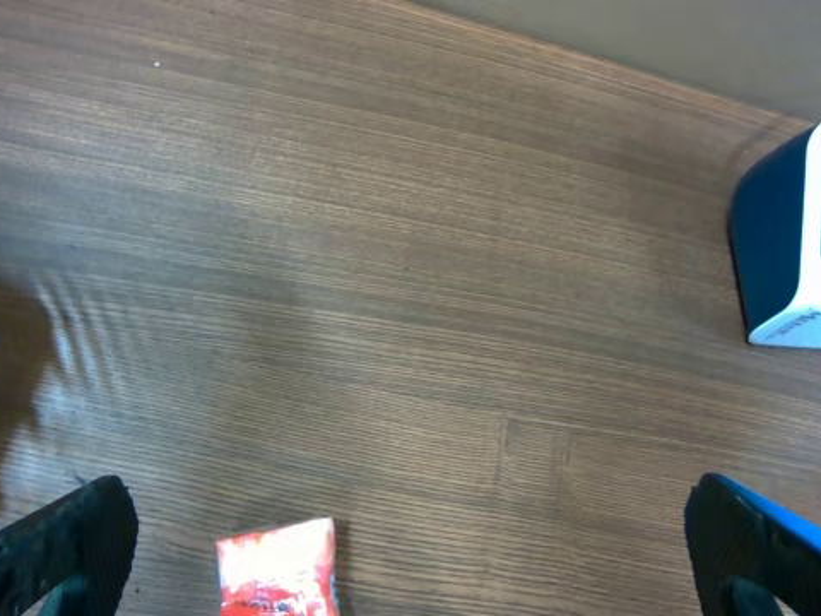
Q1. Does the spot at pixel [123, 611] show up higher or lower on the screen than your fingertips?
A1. Lower.

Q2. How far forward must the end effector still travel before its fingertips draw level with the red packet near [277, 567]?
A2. Roughly 96 millimetres.

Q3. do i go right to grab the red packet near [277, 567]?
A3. No.

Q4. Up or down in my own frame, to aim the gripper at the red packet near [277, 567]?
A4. Down.

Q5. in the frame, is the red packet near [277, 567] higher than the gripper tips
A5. No.

